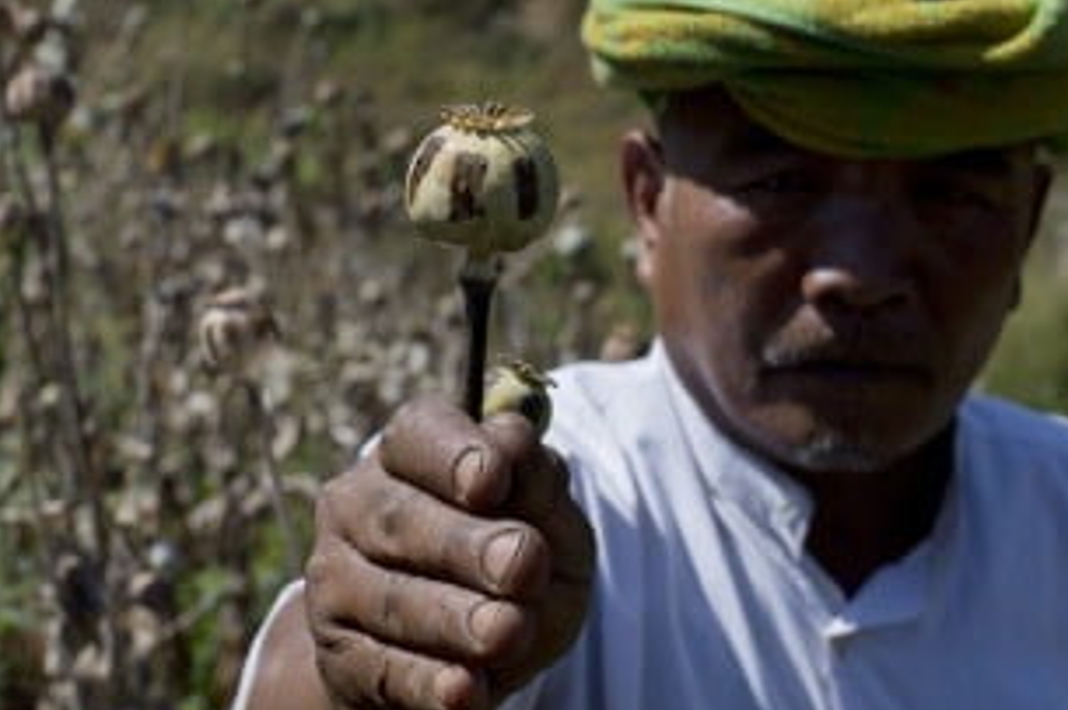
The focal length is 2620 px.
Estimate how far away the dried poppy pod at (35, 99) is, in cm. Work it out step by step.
Opposite edges: (5, 84), (73, 107)
Physical size ≈ 5.2 cm
Apparent size = √((73 − 5)² + (107 − 84)²) = 72 px
Depth = focal length × physical size ÷ apparent size = 2620 × 5.2 ÷ 72 = 189.2 cm
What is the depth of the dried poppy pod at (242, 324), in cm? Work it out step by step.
Opposite edges: (237, 286), (237, 372)
Physical size ≈ 5.5 cm
Apparent size = 372 − 286 = 86 px
Depth = focal length × physical size ÷ apparent size = 2620 × 5.5 ÷ 86 = 167.6 cm
